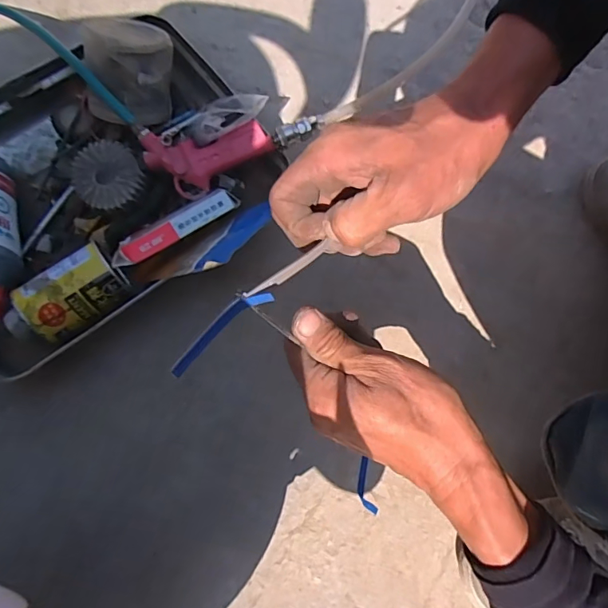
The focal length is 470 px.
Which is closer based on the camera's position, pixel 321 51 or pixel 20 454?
pixel 20 454

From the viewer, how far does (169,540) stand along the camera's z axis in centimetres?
43.9

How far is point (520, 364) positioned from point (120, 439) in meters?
0.424

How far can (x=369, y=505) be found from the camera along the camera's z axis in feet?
1.496

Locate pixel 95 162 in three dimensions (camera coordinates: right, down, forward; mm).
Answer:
(-205, -139, 458)

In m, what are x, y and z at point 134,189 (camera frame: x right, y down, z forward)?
(-0.166, -0.112, 0.459)

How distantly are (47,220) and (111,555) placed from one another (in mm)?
348

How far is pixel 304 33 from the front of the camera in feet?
2.045

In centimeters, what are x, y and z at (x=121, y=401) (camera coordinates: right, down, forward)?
(-18.6, 10.0, 47.6)

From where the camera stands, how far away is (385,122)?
255 millimetres

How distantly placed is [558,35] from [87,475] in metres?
0.504

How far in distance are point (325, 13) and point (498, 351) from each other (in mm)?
500

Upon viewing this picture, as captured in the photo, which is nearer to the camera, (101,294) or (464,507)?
(464,507)

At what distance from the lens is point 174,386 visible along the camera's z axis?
48.4cm

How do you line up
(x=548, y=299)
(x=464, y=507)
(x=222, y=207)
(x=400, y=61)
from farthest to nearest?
(x=400, y=61), (x=548, y=299), (x=222, y=207), (x=464, y=507)

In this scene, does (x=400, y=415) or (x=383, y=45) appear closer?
(x=400, y=415)

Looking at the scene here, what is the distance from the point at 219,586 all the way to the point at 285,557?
6.5 centimetres

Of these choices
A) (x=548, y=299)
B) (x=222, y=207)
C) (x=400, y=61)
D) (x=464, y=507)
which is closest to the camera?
(x=464, y=507)

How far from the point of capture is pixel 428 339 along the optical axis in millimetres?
508

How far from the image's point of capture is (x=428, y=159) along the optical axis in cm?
24.0

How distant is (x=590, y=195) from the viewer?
555 millimetres

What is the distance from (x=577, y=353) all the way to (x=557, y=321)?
40 mm

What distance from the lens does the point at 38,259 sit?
1.646ft
